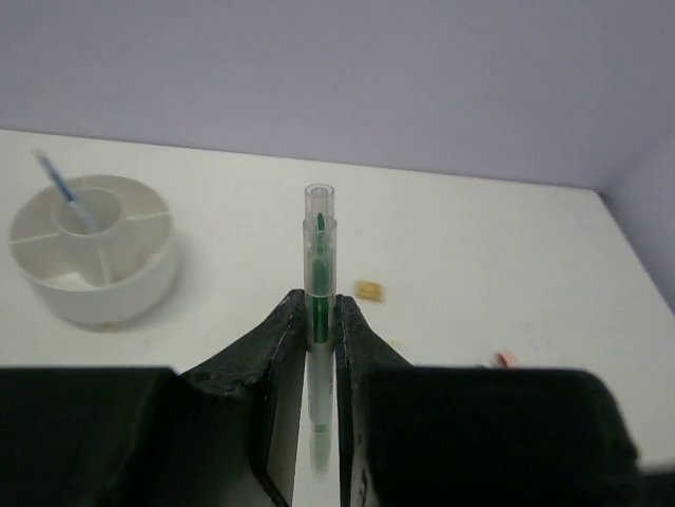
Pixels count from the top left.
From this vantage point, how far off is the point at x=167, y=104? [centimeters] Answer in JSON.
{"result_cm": 57.3}
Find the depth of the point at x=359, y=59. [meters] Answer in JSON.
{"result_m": 0.552}
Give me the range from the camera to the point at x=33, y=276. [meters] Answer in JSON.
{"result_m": 0.385}
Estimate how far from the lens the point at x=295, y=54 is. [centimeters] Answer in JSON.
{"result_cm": 53.6}
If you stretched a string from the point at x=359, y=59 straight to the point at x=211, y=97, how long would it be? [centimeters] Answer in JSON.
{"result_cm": 21.0}
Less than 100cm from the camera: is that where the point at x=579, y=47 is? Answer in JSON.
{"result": true}
